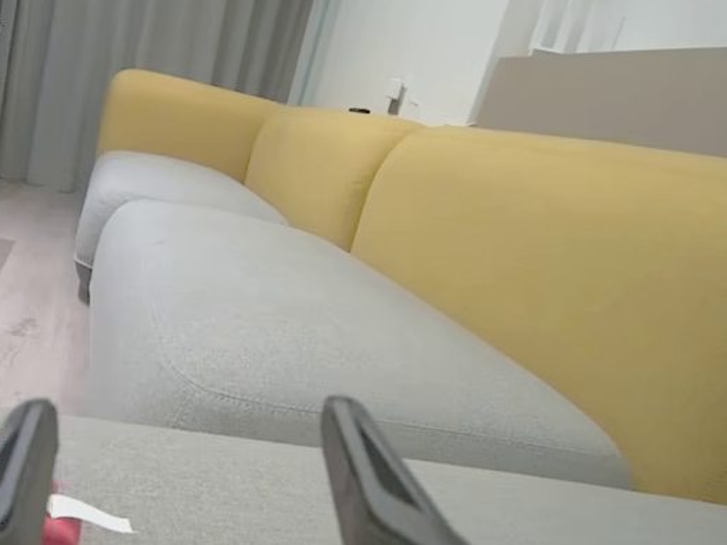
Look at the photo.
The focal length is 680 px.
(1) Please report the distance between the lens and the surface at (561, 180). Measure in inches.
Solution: 45.6 inches
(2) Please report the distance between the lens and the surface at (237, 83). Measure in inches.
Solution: 141.7 inches
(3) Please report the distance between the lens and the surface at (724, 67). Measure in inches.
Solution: 54.6 inches
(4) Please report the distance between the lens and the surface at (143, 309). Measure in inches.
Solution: 31.7 inches
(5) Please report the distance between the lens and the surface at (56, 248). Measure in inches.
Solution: 85.8 inches
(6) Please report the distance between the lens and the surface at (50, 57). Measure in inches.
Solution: 126.0 inches
